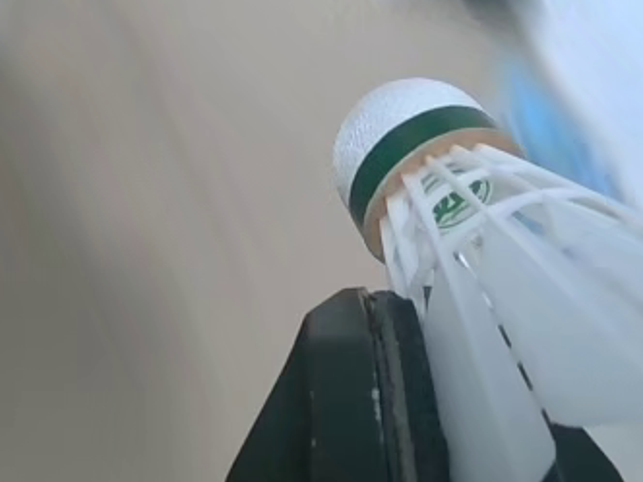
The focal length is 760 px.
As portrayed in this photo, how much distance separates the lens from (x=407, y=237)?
0.092m

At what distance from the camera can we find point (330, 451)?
0.205 ft

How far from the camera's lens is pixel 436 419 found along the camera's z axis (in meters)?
0.066

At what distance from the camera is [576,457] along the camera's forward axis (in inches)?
2.55

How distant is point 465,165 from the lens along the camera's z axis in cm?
9.8

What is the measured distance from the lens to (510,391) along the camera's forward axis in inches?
2.69

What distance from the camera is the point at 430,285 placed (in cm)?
8.1

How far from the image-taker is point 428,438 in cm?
6.4

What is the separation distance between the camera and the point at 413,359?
0.231 feet
